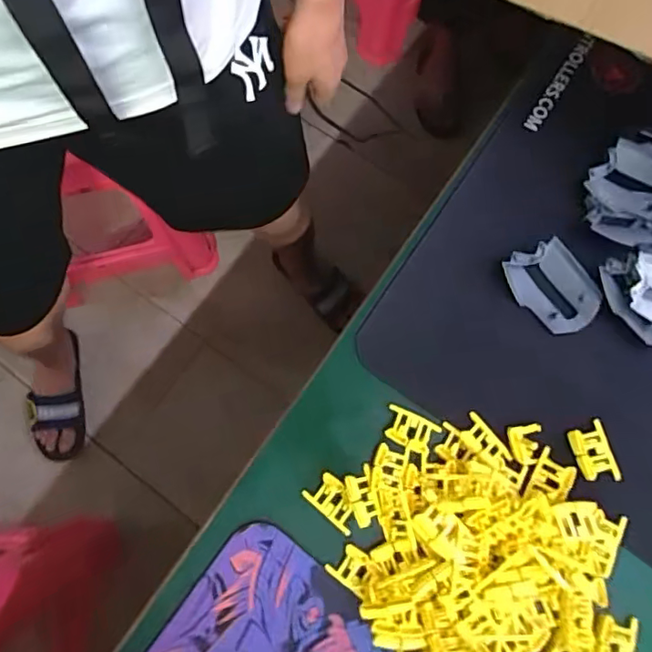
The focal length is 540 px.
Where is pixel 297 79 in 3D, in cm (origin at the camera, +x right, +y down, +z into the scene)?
(-2.8, -23.9, 50.0)

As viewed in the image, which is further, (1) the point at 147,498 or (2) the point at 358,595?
(1) the point at 147,498

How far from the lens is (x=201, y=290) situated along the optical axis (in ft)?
4.069

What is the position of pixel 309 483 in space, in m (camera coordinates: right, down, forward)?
(-0.015, 0.121, 0.441)

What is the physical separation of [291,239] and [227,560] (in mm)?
529

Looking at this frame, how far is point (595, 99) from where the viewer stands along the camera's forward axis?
0.586 metres

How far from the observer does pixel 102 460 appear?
3.774 ft

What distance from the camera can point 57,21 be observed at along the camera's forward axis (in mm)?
273

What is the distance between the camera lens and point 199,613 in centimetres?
41.1

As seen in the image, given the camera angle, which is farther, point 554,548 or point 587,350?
point 587,350

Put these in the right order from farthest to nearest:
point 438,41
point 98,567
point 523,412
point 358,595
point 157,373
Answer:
point 438,41, point 157,373, point 98,567, point 523,412, point 358,595

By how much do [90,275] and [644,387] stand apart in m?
0.969

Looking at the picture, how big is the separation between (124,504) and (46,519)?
5.62 inches

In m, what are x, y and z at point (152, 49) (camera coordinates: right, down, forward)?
(-0.123, -0.195, 0.356)

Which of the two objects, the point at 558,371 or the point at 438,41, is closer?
the point at 558,371

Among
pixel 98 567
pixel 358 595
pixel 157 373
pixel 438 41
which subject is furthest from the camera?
pixel 438 41

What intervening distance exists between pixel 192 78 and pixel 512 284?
0.316 m

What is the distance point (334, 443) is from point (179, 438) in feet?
2.247

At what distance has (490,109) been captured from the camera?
1.260 m

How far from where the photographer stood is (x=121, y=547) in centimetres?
107.3

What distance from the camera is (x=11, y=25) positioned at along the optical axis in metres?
0.265

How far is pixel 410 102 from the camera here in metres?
1.399

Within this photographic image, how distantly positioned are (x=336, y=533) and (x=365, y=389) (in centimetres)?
11.1
